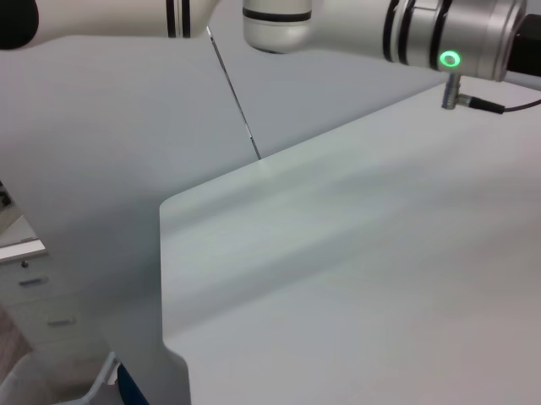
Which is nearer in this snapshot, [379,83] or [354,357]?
[354,357]

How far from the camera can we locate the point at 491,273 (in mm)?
461

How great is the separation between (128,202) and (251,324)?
0.44 metres

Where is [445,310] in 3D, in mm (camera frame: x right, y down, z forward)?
(144, 91, 441)

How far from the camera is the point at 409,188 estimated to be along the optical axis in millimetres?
638

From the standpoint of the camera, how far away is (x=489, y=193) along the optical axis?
571 millimetres

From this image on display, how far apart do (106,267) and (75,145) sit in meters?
0.23

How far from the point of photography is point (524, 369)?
1.202 ft

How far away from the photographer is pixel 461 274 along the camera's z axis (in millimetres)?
472

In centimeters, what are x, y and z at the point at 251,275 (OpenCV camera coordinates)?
(-2.8, 8.3, 58.5)

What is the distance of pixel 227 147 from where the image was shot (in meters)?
0.87

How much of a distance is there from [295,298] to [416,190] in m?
0.22

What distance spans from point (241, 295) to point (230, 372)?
0.11 meters

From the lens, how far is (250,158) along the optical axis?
35.11 inches

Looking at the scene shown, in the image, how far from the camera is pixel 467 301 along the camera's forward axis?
44.1 cm

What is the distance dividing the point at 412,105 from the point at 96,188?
1.794 ft

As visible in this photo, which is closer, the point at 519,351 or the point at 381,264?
the point at 519,351

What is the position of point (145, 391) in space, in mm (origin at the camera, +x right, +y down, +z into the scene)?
(-262, 378, 1038)

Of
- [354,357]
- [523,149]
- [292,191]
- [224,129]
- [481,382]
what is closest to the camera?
[481,382]

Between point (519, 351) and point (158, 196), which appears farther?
point (158, 196)

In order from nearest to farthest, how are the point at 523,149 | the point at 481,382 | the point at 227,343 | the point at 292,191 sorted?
the point at 481,382 → the point at 227,343 → the point at 523,149 → the point at 292,191

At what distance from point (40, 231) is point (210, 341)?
0.48 meters

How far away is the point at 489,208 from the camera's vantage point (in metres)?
0.55
